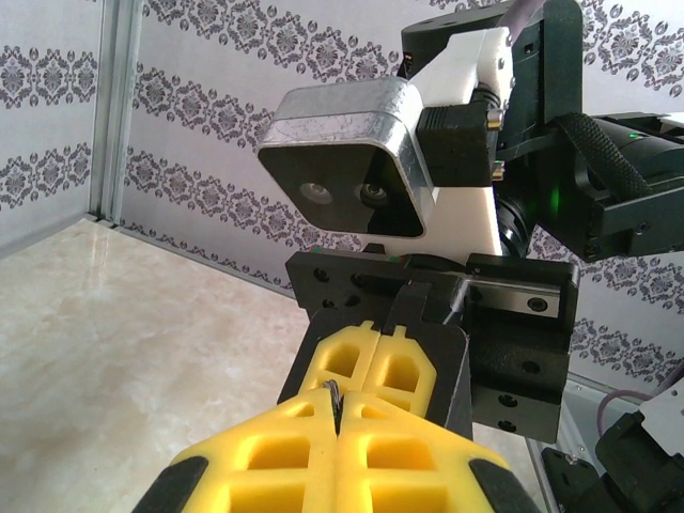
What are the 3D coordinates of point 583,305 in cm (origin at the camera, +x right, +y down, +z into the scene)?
(40.0, 7.3, 67.3)

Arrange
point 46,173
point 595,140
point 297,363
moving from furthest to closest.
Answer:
point 46,173 → point 595,140 → point 297,363

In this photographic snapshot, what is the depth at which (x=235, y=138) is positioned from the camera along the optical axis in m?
0.655

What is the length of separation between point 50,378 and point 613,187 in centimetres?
47.2

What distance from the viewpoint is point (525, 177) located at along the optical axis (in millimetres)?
208

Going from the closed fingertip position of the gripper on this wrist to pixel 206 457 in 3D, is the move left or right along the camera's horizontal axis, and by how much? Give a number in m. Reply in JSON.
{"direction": "left", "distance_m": 0.021}

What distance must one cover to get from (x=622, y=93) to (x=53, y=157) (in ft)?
2.575

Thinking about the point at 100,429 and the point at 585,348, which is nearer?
the point at 100,429

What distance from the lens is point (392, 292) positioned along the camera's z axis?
0.146 m

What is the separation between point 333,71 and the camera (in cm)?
59.3

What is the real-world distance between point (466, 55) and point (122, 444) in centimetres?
40.3

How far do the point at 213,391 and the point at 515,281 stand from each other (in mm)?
389

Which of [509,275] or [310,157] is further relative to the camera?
[509,275]

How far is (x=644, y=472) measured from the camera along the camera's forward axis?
1.227ft

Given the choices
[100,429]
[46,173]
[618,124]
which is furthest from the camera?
[46,173]

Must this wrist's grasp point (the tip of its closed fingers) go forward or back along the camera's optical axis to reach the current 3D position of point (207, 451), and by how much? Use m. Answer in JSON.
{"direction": "back", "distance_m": 0.028}

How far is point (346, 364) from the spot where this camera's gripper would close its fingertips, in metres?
0.039

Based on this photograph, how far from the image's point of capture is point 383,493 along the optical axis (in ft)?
0.195

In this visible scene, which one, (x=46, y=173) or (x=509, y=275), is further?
(x=46, y=173)

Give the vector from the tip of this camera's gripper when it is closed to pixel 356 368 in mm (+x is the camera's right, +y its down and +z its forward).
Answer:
(6, -2, 31)

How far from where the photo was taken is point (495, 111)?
98 mm

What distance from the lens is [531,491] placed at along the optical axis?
0.475m

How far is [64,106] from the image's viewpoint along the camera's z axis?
0.579 meters

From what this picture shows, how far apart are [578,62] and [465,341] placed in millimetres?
136

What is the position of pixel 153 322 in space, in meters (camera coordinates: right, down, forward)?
(-0.221, 0.076, 0.509)

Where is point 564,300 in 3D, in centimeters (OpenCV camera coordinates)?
(7.3, 1.3, 13.2)

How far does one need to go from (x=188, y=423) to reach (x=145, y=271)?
0.263m
